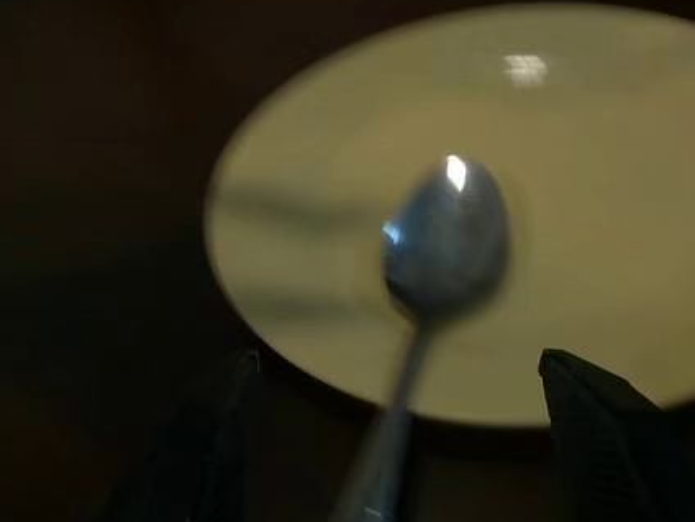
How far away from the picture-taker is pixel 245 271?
211 millimetres

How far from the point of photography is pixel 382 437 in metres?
0.159

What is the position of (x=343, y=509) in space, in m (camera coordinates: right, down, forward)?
(-0.001, 0.058, 0.152)

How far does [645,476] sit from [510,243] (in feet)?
0.432

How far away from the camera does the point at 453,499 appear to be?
0.492ft

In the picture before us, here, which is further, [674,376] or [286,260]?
[286,260]

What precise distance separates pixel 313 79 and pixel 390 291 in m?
0.130

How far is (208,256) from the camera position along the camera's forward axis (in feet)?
0.769

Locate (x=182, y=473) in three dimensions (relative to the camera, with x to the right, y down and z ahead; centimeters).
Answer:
(-1.9, 2.5, 7.6)

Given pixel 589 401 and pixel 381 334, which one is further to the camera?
pixel 381 334

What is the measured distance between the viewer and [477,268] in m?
0.192

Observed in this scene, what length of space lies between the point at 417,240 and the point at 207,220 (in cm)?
9.2

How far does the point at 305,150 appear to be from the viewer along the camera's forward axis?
260mm

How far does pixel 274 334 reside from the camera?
188mm

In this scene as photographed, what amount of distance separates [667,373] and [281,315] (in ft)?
0.336

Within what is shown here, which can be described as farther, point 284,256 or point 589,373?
point 284,256

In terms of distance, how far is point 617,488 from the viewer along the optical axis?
82mm
